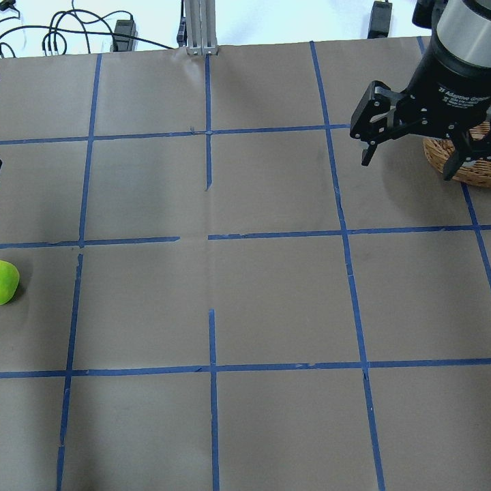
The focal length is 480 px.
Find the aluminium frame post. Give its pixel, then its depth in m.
(200, 15), 0.971 m
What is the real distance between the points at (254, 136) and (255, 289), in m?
0.330
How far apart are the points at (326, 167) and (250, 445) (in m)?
0.533
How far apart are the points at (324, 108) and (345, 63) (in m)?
0.133
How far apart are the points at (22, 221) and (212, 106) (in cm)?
45.3
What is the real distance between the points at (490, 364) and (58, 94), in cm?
97.9
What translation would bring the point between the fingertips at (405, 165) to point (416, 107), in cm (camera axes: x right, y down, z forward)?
-2.9, -4.1, -9.1
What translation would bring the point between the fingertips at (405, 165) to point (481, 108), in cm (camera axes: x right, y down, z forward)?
1.1, -2.8, -12.9
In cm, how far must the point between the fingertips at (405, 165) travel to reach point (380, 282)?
33.2
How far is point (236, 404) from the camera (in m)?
0.760
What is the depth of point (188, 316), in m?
0.825
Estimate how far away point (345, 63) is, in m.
1.038
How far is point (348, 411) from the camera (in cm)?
74.7
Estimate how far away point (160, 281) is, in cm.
85.3
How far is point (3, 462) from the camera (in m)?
0.742
